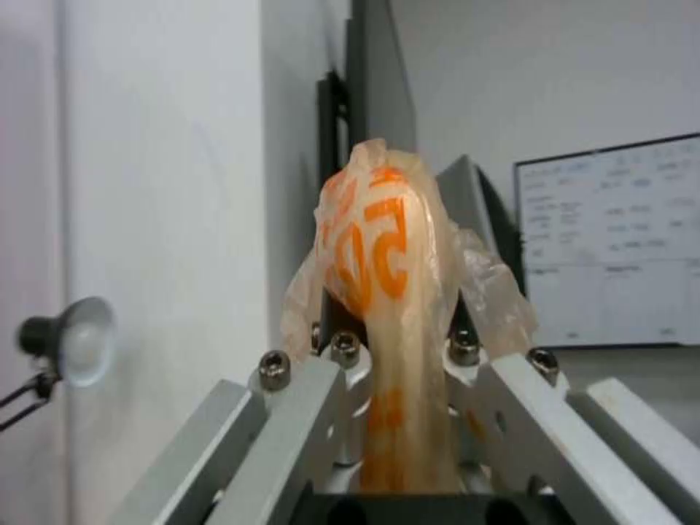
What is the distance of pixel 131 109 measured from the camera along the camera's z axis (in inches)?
31.37

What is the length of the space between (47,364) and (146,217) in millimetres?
277

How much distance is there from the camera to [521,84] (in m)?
2.499

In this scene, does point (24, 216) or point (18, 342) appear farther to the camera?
point (24, 216)

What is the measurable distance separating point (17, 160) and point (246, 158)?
24.27 inches

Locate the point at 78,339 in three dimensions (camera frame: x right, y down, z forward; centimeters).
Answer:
(-49.2, 10.7, 62.7)

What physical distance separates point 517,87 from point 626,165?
0.787 metres

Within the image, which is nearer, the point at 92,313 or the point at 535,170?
the point at 92,313

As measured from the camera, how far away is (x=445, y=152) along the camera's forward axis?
103.63 inches

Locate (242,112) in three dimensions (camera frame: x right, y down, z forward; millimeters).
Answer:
(-227, -226, 724)

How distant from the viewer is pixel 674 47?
225.2 cm

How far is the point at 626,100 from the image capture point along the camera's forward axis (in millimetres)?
2310

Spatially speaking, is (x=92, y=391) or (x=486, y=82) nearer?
(x=92, y=391)

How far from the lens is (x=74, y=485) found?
0.836 metres

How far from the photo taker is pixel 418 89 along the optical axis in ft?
8.821

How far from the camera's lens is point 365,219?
10.7 cm

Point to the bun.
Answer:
(386, 292)

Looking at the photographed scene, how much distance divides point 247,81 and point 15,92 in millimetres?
620
